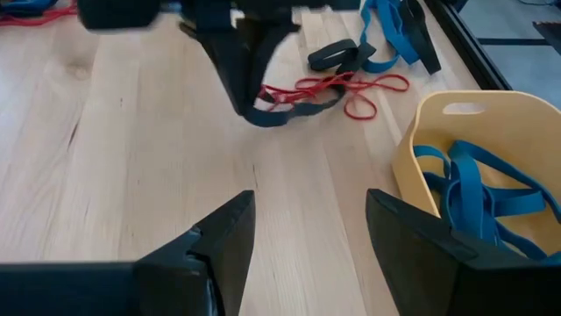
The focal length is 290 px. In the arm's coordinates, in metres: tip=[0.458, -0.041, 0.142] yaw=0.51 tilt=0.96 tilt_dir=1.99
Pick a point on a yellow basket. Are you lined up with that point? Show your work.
Yellow basket: at (513, 127)
Spot straight below the gripper: (269, 278)
Error right in the picture ≈ 0.230 m
Error up in the picture ≈ 0.132 m
Picture right, in the arm's axes = (cos(yaw), sin(yaw)) = (cos(0.51), sin(0.51)) = (0.873, 0.488)
Picture up, in the arm's axes = (-sin(yaw), cos(yaw)) = (-0.488, 0.873)
Move = error right × picture right + error up × picture up = 0.230 × (0.873, 0.488) + 0.132 × (-0.488, 0.873) = (0.136, 0.227) m
New position = tip + move = (0.458, -0.041) + (0.136, 0.227) = (0.594, 0.186) m
Length of the move = √(0.136² + 0.227²) = 0.265 m
Lined up (within 0.02 m)? 0.265 ≥ 0.02, so no
